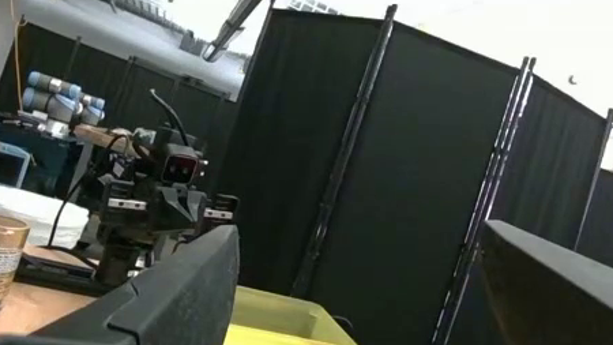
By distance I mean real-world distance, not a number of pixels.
Operator: Measure the straight-line distance from point (x=74, y=108) to point (x=160, y=206).
Robot: 2.33 metres
Operator: How far away does point (x=514, y=158) sit from the point where this was shot?
Robot: 1.55 metres
Operator: i need the depth for point (x=485, y=258)
Robot: 0.10 metres
Operator: Work out whether point (x=74, y=108) or point (x=134, y=87) is the more distant one.
Robot: Point (x=134, y=87)
Operator: For point (x=544, y=295) and point (x=160, y=206), whose distance to the camera is larger?
Robot: Point (x=160, y=206)
Operator: So how far away from us is point (x=556, y=142) in this picture?
Robot: 1.61 metres
